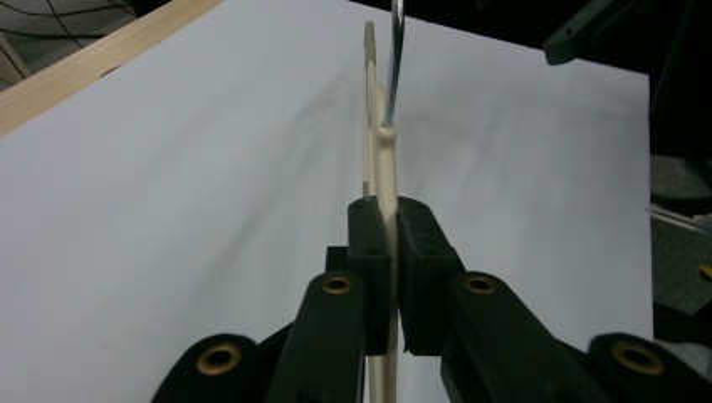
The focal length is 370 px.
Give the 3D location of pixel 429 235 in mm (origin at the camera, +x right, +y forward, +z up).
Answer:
(17, 87, -8)

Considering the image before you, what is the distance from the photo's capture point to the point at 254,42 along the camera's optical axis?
0.402 metres

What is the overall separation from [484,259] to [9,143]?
384mm

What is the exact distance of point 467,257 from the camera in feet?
0.820

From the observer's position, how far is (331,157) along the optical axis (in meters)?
0.303

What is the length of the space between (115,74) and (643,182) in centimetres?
49.7

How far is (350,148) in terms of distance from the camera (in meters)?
0.311

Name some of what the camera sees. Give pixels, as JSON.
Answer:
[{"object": "hanger", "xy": [385, 168]}, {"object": "metal hook", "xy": [395, 57]}]

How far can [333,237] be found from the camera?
0.837 ft

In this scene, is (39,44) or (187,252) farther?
(39,44)

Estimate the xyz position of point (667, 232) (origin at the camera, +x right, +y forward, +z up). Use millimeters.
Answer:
(861, 999, -86)

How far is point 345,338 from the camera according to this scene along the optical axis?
58 millimetres

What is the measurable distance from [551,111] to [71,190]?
1.375 ft

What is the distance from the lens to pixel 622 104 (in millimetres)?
365

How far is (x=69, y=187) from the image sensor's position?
27.2 cm

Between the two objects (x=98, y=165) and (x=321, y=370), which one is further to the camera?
(x=98, y=165)

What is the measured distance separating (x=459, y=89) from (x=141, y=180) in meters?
0.299

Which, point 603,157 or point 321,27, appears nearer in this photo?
point 603,157
